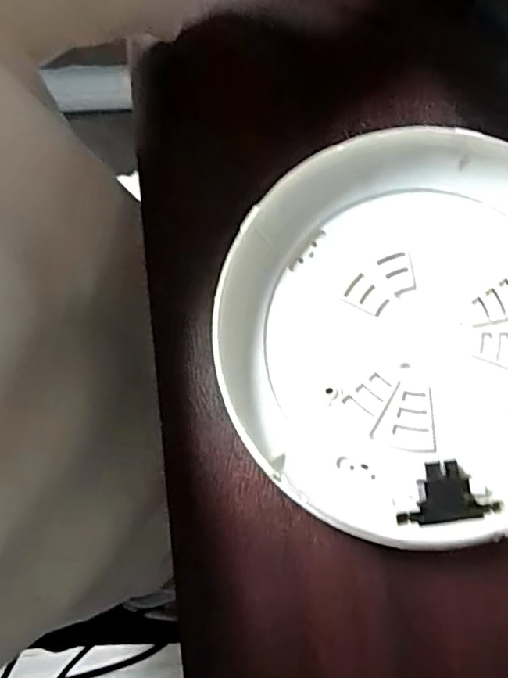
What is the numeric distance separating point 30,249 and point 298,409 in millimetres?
146

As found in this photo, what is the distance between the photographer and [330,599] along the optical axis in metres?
0.29

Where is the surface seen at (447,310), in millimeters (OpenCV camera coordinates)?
(106, -15, 288)

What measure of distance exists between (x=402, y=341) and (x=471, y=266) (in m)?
0.06

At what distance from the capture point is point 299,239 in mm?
307

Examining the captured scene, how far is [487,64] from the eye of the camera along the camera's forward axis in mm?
320

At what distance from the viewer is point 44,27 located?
303 mm

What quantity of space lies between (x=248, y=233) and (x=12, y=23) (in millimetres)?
140

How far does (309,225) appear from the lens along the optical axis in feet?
1.01

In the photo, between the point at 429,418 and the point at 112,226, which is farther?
the point at 112,226

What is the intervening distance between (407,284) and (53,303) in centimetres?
18.0

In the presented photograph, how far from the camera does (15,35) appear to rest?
0.30m

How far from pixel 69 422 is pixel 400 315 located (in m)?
0.18

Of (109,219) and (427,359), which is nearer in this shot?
(427,359)

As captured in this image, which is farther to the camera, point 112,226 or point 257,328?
point 112,226

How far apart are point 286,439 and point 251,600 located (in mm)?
96

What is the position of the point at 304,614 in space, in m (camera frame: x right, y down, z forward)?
(0.030, 0.148, 0.297)

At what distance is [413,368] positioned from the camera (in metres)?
0.29

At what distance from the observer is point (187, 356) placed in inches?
12.53

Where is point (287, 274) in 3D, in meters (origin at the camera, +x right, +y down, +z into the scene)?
(0.022, -0.035, 0.313)

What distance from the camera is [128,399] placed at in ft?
1.22
